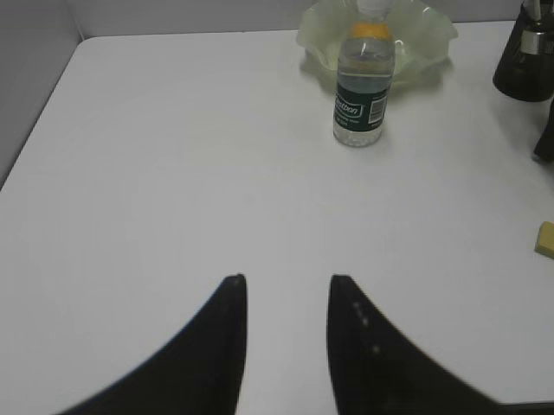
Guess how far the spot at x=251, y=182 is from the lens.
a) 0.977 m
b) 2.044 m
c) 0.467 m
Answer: c) 0.467 m
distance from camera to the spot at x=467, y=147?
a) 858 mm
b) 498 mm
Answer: b) 498 mm
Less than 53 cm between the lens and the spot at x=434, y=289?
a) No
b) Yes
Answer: b) Yes
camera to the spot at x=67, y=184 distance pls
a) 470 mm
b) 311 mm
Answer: a) 470 mm
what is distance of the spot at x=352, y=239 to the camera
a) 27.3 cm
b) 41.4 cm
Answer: b) 41.4 cm
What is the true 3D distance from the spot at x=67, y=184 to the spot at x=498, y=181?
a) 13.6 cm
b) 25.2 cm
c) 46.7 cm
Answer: c) 46.7 cm
